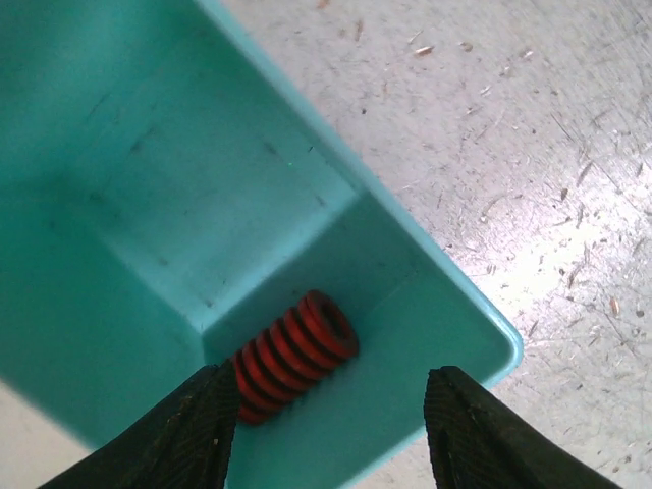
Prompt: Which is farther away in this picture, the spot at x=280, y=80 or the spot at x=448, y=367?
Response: The spot at x=280, y=80, I'd say.

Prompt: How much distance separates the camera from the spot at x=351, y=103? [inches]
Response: Looks like 5.9 inches.

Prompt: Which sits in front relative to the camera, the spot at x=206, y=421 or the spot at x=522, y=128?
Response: Should be the spot at x=206, y=421.

